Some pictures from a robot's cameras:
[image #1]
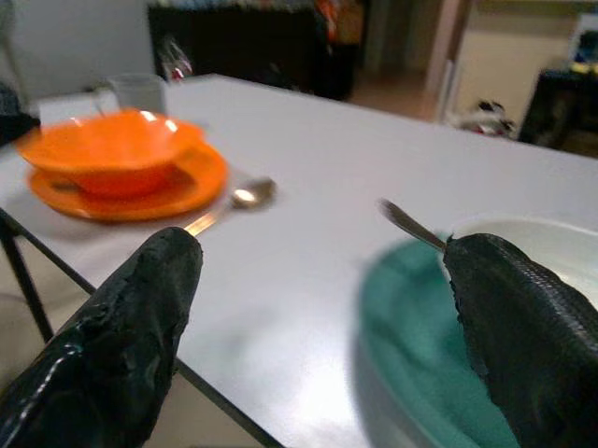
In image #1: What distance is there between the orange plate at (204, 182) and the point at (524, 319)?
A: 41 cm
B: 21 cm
A

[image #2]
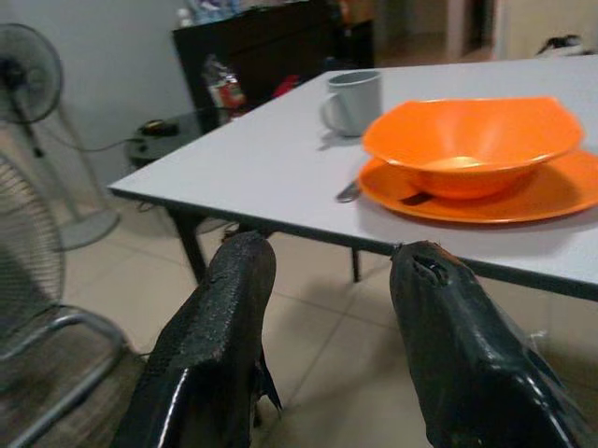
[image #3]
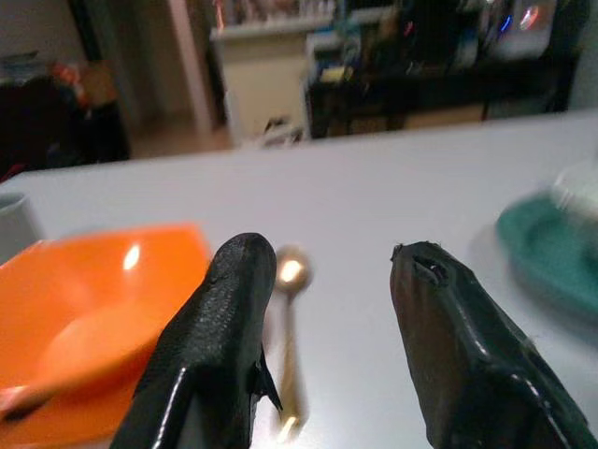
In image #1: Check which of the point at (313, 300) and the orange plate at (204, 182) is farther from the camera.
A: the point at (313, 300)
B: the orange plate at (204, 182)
B

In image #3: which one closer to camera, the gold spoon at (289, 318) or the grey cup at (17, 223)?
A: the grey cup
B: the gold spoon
B

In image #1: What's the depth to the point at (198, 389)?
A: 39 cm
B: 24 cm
B

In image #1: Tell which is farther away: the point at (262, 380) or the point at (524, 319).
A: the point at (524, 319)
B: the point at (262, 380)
B

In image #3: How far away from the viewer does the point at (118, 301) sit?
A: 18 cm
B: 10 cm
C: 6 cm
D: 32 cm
D

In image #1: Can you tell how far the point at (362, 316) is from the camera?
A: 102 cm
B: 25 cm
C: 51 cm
B

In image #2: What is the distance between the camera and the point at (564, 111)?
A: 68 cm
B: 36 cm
B

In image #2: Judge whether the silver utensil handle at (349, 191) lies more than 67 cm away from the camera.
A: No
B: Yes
A

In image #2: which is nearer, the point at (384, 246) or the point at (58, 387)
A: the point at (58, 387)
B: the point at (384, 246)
B

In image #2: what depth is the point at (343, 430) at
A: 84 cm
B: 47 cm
A

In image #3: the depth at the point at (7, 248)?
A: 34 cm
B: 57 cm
A

